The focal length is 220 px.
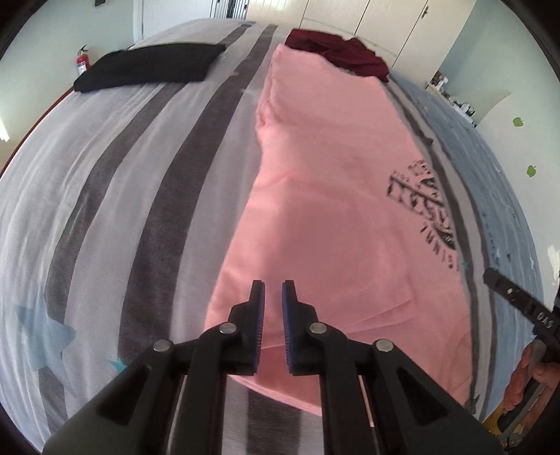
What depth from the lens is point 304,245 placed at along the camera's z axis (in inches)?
6.69

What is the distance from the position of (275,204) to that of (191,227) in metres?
0.073

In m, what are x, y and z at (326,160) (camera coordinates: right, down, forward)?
(0.056, -0.074, 0.221)

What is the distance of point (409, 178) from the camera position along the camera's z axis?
0.264 m

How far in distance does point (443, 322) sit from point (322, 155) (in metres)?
0.234

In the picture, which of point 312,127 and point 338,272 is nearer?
point 338,272

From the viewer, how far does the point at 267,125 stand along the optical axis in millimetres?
233

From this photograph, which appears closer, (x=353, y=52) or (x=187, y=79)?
(x=187, y=79)

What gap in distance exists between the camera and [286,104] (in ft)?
0.883

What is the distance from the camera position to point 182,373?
0.199 ft

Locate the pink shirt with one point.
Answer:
(325, 196)

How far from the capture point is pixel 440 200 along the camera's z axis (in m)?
0.268

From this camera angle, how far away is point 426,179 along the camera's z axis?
10.87 inches

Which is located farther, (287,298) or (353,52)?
(353,52)

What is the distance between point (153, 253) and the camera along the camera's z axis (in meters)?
0.152

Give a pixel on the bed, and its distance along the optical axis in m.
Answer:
(105, 196), 0.163 m

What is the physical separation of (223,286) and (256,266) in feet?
0.091

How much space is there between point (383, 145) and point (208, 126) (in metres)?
0.257

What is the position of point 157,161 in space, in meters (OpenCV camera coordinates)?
(-0.121, -0.070, 0.192)
